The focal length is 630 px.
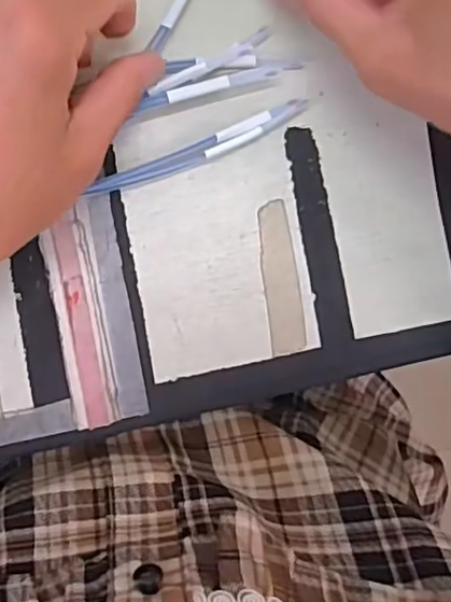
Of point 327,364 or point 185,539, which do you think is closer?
point 185,539

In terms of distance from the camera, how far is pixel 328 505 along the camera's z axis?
0.888 feet

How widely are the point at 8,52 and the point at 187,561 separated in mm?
181

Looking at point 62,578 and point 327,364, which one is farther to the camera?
point 327,364

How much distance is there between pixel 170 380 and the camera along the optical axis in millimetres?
256

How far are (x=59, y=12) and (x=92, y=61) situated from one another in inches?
2.60

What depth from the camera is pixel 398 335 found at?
27.3 centimetres

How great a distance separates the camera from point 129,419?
0.838 ft

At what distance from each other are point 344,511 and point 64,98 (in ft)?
0.64

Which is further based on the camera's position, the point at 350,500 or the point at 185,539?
the point at 350,500

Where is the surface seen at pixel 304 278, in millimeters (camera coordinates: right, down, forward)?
(31, -10, 262)

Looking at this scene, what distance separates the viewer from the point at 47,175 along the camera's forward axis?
17.9 cm

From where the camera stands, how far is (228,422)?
0.965 ft

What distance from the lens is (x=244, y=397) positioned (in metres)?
0.27

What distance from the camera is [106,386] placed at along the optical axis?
25.2 cm

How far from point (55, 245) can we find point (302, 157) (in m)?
0.11

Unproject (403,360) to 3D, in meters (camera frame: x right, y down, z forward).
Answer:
(0.072, 0.023, 0.275)

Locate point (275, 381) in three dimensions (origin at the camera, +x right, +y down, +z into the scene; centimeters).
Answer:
(1.9, 3.2, 26.7)

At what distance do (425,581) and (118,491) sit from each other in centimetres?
11.6

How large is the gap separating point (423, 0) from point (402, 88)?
0.03 meters

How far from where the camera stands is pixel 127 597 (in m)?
0.22
